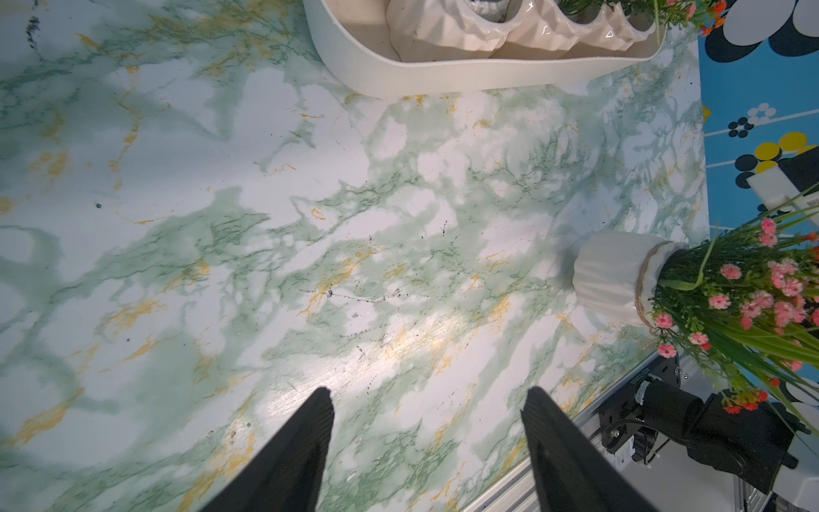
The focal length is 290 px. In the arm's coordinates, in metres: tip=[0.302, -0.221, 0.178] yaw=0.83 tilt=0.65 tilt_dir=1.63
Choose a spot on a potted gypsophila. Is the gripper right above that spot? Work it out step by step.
Potted gypsophila: at (726, 297)
Where the gripper would land: (331, 302)
Offset right in the image ≈ 0.261 m
Offset up in the image ≈ 0.005 m
Image right, in the arm's axes = (cos(yaw), sin(yaw)) = (cos(0.83), sin(0.83)) = (0.675, 0.738)
Image up, in the arm's axes = (-sin(yaw), cos(yaw)) = (-0.738, 0.675)
Move = offset right × image right + offset up × image up = 0.261 × (0.675, 0.738) + 0.005 × (-0.738, 0.675) = (0.172, 0.196) m
Target = tip + move = (0.302, -0.221) + (0.172, 0.196) = (0.474, -0.025) m
Length of the move = √(0.172² + 0.196²) = 0.261 m
Lined up (within 0.02 m)? 0.261 ≥ 0.02, so no
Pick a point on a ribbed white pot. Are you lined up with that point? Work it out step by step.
Ribbed white pot: at (621, 260)
Where the gripper would land: (331, 302)
Offset right in the image ≈ 0.282 m
Offset up in the image ≈ 0.025 m
Image right, in the arm's axes = (cos(yaw), sin(yaw)) = (cos(0.83), sin(0.83)) = (0.675, 0.738)
Image up, in the arm's axes = (-sin(yaw), cos(yaw)) = (-0.738, 0.675)
Move = offset right × image right + offset up × image up = 0.282 × (0.675, 0.738) + 0.025 × (-0.738, 0.675) = (0.172, 0.225) m
Target = tip + move = (0.302, -0.221) + (0.172, 0.225) = (0.474, 0.004) m
Length of the move = √(0.172² + 0.225²) = 0.283 m
Lined up (within 0.02 m)? 0.283 ≥ 0.02, so no
